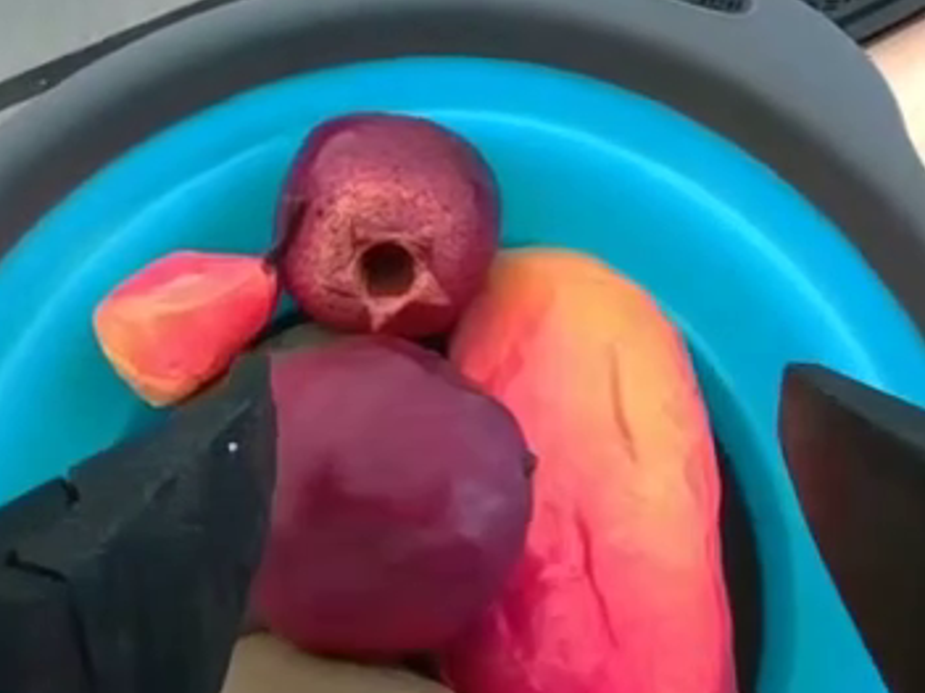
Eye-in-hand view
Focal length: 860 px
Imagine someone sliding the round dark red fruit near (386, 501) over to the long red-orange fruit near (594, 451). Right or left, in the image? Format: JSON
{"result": "right"}
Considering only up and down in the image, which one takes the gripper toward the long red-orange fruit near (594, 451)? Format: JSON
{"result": "down"}
